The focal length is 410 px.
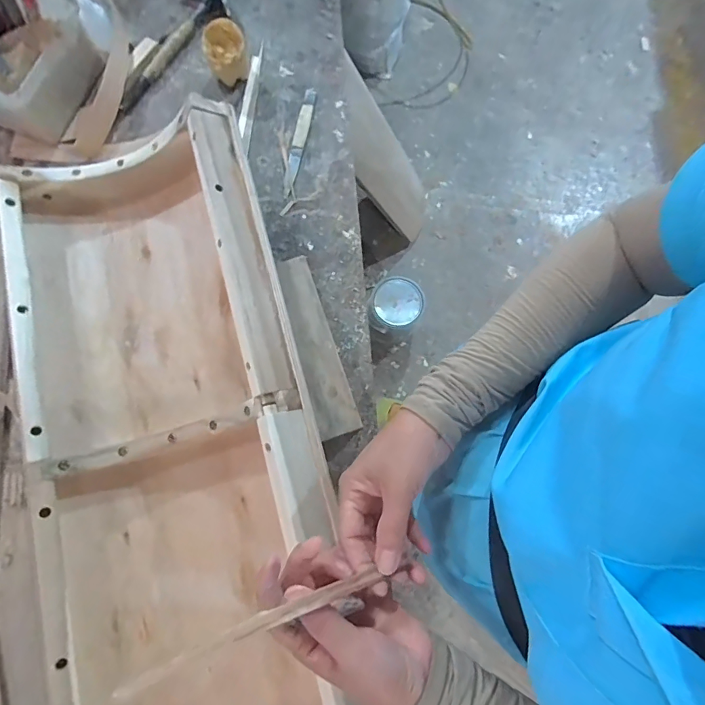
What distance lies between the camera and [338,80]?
0.611 m

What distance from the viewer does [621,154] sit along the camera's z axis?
1.572 meters

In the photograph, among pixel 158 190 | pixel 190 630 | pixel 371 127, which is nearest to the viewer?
pixel 190 630

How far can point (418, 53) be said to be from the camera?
1612 millimetres

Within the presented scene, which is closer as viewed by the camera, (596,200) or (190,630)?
(190,630)

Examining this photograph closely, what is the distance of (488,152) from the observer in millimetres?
1563

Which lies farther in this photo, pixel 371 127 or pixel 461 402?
pixel 371 127

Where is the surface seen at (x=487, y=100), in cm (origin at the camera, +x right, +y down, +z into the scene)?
(52.6, -98.0, 161.0)

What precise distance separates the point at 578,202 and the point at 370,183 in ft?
2.856

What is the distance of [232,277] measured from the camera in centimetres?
41.1

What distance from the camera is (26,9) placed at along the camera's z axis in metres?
0.533

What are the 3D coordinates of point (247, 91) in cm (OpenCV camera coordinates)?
(-15.2, -37.8, 59.7)

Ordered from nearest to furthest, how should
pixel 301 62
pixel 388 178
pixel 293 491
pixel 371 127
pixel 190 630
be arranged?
1. pixel 293 491
2. pixel 190 630
3. pixel 301 62
4. pixel 371 127
5. pixel 388 178

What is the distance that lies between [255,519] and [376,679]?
0.228 metres

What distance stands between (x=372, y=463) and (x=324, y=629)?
0.107 m

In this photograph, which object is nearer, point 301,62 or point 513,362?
point 513,362

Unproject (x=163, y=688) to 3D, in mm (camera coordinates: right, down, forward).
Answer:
(-188, 333, 410)

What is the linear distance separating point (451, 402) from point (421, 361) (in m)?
1.069

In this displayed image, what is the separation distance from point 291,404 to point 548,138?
5.434 ft

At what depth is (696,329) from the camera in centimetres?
18.4

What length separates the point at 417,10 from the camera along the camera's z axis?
1.657 metres

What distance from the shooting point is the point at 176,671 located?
41.9cm

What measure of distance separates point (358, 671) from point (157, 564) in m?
0.296
